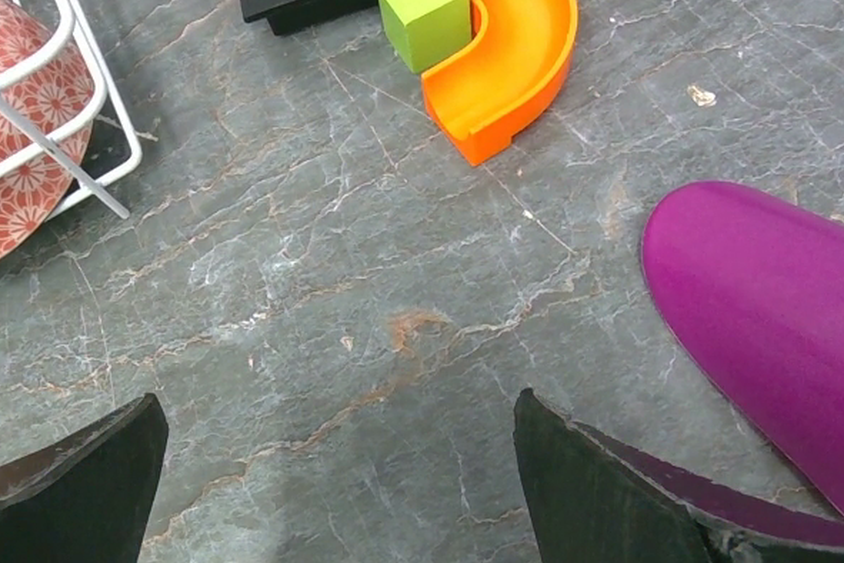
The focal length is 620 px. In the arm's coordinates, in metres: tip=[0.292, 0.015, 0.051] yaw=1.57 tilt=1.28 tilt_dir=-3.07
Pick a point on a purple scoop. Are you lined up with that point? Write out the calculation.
Purple scoop: pixel (807, 312)
Going straight down, the gripper lands at: (368, 446)
Gap right in the image ≈ 0.114 m
Gap up in the image ≈ 0.022 m
Image right, in the arm's axes = (cos(yaw), sin(yaw)) = (cos(1.57), sin(1.57)) = (0.001, 1.000)
Image up, in the arm's axes = (-sin(yaw), cos(yaw)) = (-1.000, 0.001)
Move = gap right · image right + gap up · image up = 0.114 · (0.001, 1.000) + 0.022 · (-1.000, 0.001) = (-0.022, 0.114) m
Target = tip + move = (0.292, 0.015) + (-0.022, 0.114) = (0.270, 0.129) m
Length of the move = √((-0.022)² + 0.114²) = 0.116 m
Lined up (within 0.02 m)? 0.116 ≥ 0.02, so no
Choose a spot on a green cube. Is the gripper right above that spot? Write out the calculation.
Green cube: pixel (416, 29)
Going straight down, the gripper lands at: (368, 446)
Gap right in the image ≈ 0.023 m
Gap up in the image ≈ 0.140 m
Image right, in the arm's axes = (cos(yaw), sin(yaw)) = (cos(1.57), sin(1.57)) = (0.001, 1.000)
Image up, in the arm's axes = (-sin(yaw), cos(yaw)) = (-1.000, 0.001)
Move = gap right · image right + gap up · image up = 0.023 · (0.001, 1.000) + 0.140 · (-1.000, 0.001) = (-0.140, 0.023) m
Target = tip + move = (0.292, 0.015) + (-0.140, 0.023) = (0.152, 0.038) m
Length of the move = √((-0.140)² + 0.023²) = 0.142 m
Lined up (within 0.02 m)? 0.142 ≥ 0.02, so no
